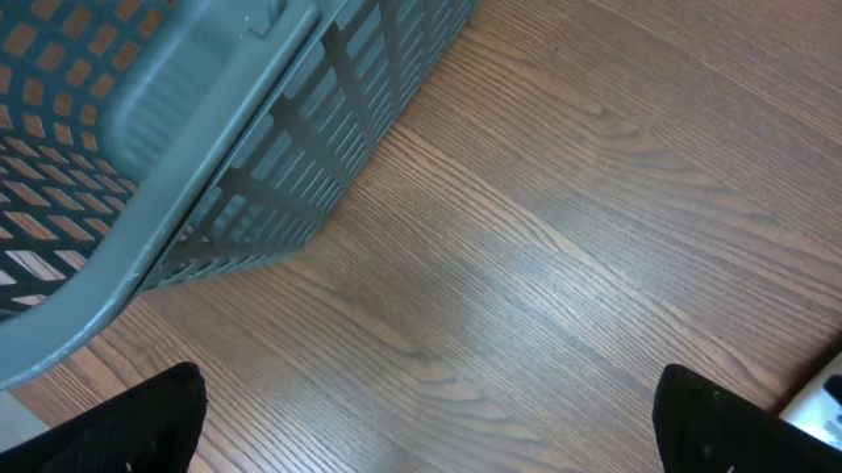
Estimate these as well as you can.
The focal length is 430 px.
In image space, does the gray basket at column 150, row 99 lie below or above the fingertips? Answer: above
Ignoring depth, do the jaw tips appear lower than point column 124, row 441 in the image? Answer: no
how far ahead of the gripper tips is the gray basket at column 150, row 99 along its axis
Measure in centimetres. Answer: 35.4 centimetres
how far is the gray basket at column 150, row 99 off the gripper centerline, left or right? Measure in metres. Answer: 0.263 metres left
